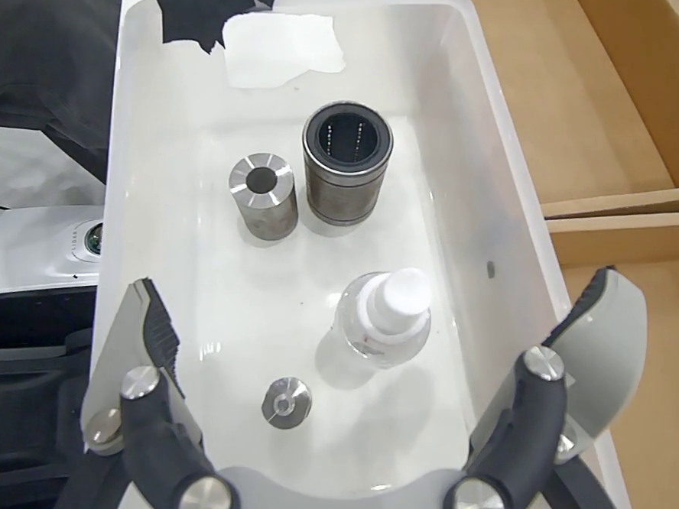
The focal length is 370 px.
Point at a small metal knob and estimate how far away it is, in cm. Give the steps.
Location: (287, 400)
Edges: (276, 428), (297, 378)
Apparent span = sqrt((297 - 276)^2 + (428 - 378)^2) = 54 px
Physical span: about 2.6 cm
Depth = focal length * physical span / apparent span = 370 * 2.6 / 54 = 17.8 cm
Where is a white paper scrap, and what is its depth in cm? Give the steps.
Location: (284, 52)
Edges: (225, 54), (337, 42)
Apparent span = sqrt((337 - 225)^2 + (54 - 42)^2) = 113 px
Physical span: about 7.1 cm
Depth = focal length * physical span / apparent span = 370 * 7.1 / 113 = 23.2 cm
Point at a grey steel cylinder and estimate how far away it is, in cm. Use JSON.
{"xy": [263, 192], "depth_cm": 21.3}
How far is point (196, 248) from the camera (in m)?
0.252
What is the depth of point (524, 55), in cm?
33.2
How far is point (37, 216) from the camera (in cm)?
49.6
